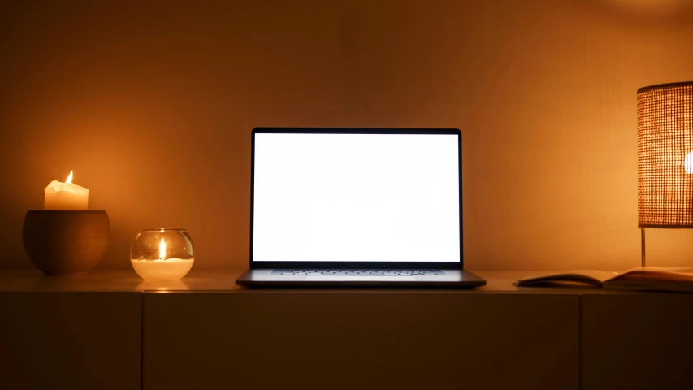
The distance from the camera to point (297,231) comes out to 1.5 m.
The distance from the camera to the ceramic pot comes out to 1.5 m.
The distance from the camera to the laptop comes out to 1.5 m.
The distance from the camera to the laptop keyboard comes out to 1.4 m.
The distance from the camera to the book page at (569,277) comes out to 1.3 m.
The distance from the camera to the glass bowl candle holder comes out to 1.4 m.
